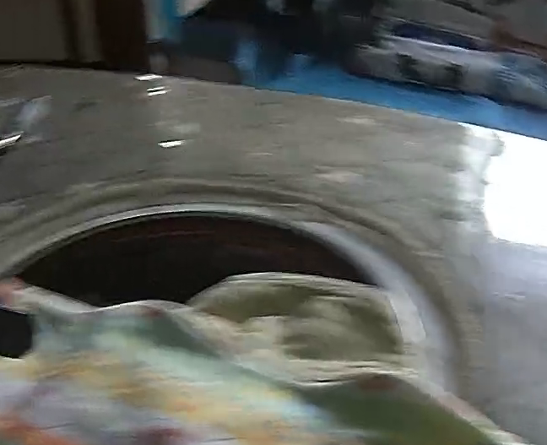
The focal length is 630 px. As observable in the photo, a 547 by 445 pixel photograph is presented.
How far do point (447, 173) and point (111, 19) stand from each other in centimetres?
273.4

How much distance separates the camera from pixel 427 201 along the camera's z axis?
0.409 metres

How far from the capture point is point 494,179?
438mm

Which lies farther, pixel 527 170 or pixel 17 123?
pixel 17 123

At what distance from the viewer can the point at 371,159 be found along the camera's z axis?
46.7cm

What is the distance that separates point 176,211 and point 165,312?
0.445 feet

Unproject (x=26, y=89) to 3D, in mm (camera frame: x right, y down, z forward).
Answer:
(-277, -158, 664)

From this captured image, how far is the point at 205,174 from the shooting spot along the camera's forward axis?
44.9 centimetres

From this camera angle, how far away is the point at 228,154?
18.85 inches

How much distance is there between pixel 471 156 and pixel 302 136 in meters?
0.137

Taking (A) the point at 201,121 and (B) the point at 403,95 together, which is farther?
(B) the point at 403,95

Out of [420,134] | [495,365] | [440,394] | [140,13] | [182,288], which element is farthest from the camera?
[140,13]

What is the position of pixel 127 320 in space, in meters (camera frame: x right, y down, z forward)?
(-0.066, 0.044, 0.276)

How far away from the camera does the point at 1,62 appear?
3.247m

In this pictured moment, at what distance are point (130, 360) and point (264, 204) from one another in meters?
0.175

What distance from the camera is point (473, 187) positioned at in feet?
1.398

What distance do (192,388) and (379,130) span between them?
33.5 cm

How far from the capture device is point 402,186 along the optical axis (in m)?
0.430

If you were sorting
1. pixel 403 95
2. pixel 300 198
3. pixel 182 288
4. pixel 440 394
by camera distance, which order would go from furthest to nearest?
pixel 403 95, pixel 300 198, pixel 182 288, pixel 440 394

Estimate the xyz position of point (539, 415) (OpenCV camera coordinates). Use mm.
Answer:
(114, 78, 238)

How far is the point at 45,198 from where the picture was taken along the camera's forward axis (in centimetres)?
42.7

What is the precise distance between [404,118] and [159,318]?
34.6 cm

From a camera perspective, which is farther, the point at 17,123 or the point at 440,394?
the point at 17,123
